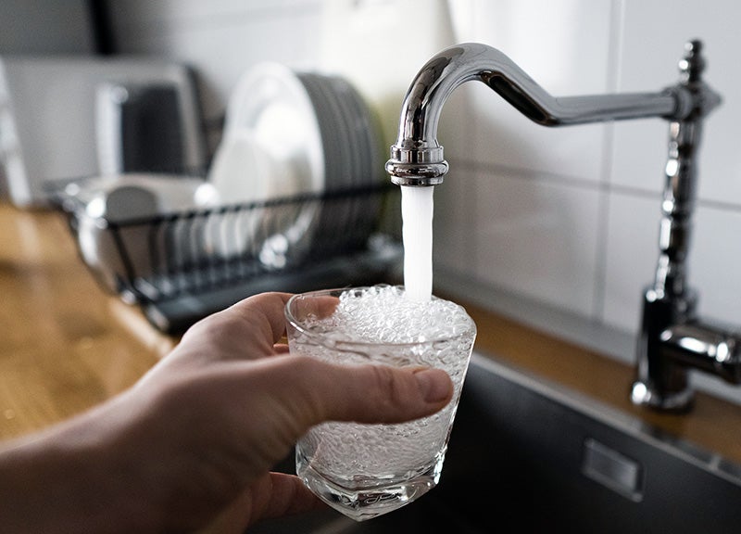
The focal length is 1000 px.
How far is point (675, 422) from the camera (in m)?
0.763
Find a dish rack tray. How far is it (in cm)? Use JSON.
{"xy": [235, 251], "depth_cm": 103.5}
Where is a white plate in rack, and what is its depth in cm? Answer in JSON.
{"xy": [282, 143], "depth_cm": 106.1}
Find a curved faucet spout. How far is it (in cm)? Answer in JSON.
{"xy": [517, 93], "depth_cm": 59.4}
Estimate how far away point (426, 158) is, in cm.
53.8
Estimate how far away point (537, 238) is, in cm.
94.2
